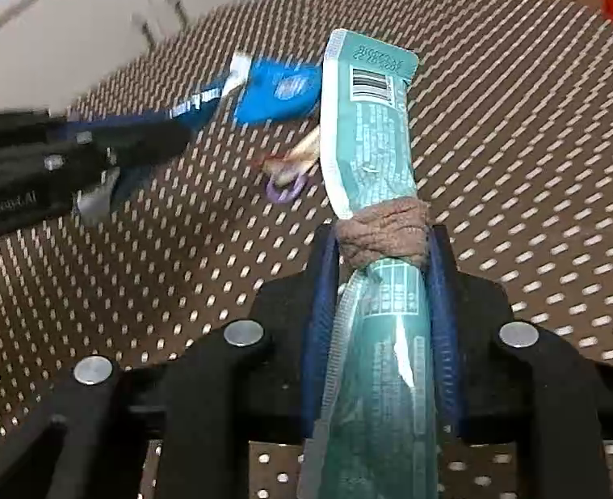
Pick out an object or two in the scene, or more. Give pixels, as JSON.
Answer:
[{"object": "teal wrapper", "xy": [371, 135]}, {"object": "purple ring", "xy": [288, 192]}]

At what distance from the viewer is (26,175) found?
14.3cm

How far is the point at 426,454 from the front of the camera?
3.53 inches

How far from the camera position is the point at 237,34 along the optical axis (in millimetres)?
422

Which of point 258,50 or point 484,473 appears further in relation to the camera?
point 258,50

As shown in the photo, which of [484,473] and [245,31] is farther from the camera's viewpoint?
[245,31]

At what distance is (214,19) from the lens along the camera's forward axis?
45.5 centimetres

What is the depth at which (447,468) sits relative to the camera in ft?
0.58

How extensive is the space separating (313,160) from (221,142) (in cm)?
7.5

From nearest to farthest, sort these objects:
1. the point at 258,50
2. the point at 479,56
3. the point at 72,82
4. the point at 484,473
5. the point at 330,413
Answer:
the point at 330,413 → the point at 484,473 → the point at 479,56 → the point at 258,50 → the point at 72,82

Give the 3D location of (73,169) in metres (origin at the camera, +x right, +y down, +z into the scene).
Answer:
(-0.081, -0.023, 0.157)

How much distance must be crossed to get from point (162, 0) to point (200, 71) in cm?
44.8

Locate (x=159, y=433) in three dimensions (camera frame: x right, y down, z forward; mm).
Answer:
(-25, 32, 78)

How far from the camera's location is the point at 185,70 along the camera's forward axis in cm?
40.6

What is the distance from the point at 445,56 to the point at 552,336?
0.28 m

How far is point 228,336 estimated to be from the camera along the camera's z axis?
0.09 metres

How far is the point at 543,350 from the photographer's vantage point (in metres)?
0.08

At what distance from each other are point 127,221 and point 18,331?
107 mm
